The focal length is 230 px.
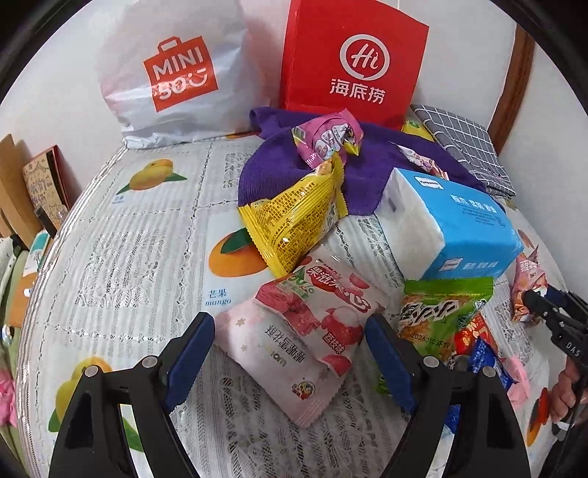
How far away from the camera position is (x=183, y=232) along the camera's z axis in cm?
16.7

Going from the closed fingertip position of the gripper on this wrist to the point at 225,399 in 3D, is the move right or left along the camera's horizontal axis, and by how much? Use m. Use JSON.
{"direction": "left", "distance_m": 0.033}

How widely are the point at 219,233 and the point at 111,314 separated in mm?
104

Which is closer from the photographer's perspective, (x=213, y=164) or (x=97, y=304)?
(x=97, y=304)

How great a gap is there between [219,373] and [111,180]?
267mm

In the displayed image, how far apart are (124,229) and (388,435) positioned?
0.249 m

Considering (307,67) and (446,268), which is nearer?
(446,268)

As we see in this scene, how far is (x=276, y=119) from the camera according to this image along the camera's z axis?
27.4 centimetres

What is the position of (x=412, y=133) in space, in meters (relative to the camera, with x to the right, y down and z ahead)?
(0.244, -0.242, 0.352)

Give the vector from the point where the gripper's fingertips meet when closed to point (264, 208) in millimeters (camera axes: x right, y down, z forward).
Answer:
(-17, -66, 21)

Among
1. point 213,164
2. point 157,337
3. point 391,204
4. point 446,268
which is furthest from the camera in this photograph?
point 213,164

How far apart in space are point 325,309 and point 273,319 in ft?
0.087

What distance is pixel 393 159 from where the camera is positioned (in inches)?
11.98

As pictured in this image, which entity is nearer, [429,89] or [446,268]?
[446,268]

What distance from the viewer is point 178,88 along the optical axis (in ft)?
0.680

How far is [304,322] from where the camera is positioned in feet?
0.350

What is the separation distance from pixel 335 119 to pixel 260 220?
0.159m

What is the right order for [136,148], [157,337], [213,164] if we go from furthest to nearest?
[136,148] → [213,164] → [157,337]

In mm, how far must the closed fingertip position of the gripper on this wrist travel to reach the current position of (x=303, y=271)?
27

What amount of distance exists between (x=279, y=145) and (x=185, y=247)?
127 millimetres

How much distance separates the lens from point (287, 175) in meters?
0.172

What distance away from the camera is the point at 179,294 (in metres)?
0.133

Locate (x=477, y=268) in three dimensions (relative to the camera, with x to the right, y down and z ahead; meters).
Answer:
(0.164, 0.012, 0.146)

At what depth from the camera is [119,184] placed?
0.205 m

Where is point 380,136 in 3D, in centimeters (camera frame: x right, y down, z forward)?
(15.9, -20.6, 32.9)

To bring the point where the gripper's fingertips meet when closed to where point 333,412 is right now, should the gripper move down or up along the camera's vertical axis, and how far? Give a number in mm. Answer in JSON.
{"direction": "down", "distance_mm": 49}

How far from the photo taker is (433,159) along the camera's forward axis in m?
0.328
